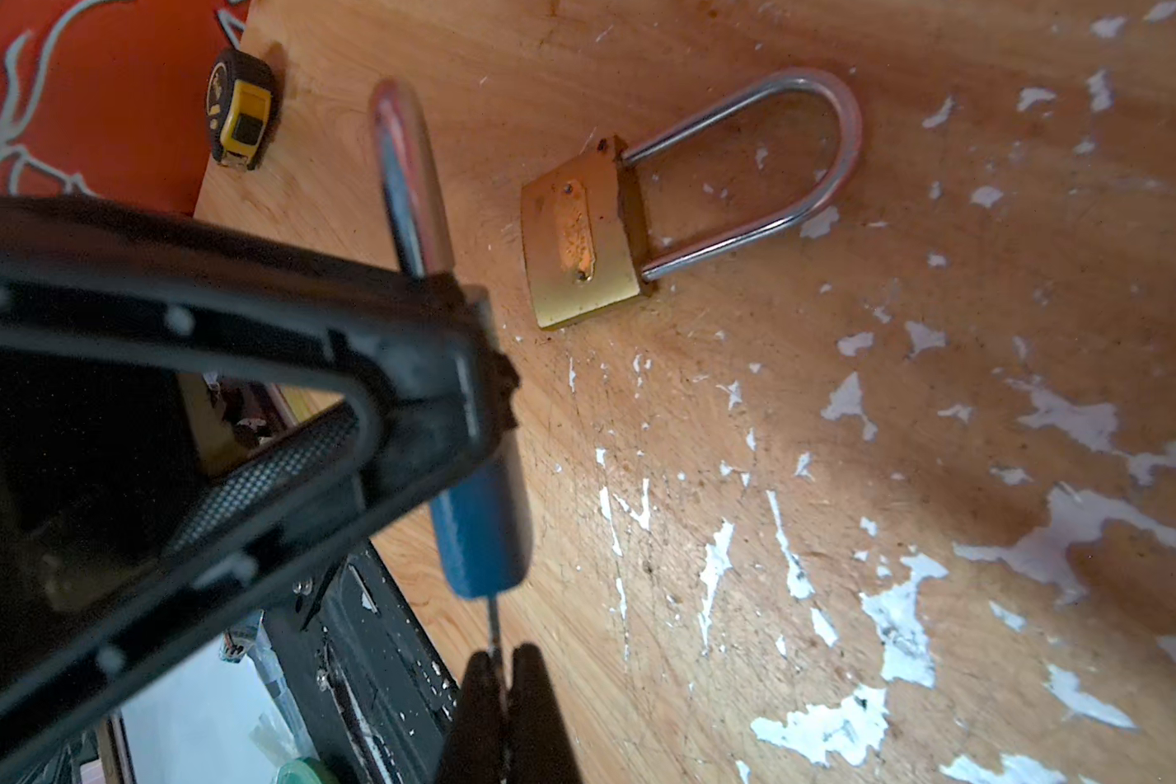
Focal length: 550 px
Input: To start with the leftmost of the two items in the image, which should the arm pick up, the tape measure or the brass long-shackled padlock?
[A] the brass long-shackled padlock [B] the tape measure
Output: B
Input: If the image is turned a quarter turn clockwise, does the brass long-shackled padlock end up higher or lower than the tape measure?
[A] lower [B] higher
Output: A
Input: A robot reported the tape measure as the less distant object compared with the brass long-shackled padlock. Was that report accurate?
[A] no [B] yes
Output: A
Input: If both were the same real size, which would look bigger in the photo: the tape measure or the brass long-shackled padlock?
[A] the brass long-shackled padlock [B] the tape measure
Output: A
